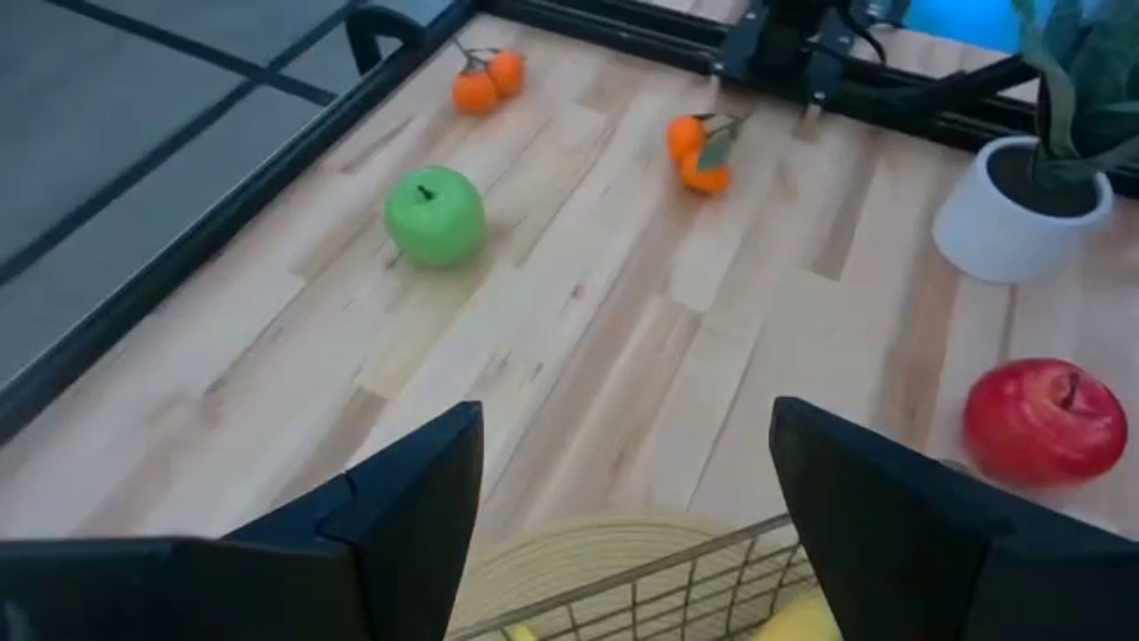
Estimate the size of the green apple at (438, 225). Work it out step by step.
Physical size ~ 7.9 cm
Edge pixels: (419, 169), (451, 264)
Apparent size = sqrt((451 - 419)**2 + (264 - 169)**2) = 100 px
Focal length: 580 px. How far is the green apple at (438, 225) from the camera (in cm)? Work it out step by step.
Depth = focal length * physical size / apparent size = 580 * 7.9 / 100 = 45.8 cm
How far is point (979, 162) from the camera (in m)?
0.45
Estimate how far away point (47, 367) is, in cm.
42.5
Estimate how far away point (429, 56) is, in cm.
65.3
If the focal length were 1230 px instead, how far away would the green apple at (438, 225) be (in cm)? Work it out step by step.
Depth = focal length * physical size / apparent size = 1230 * 7.9 / 100 = 97.2 cm
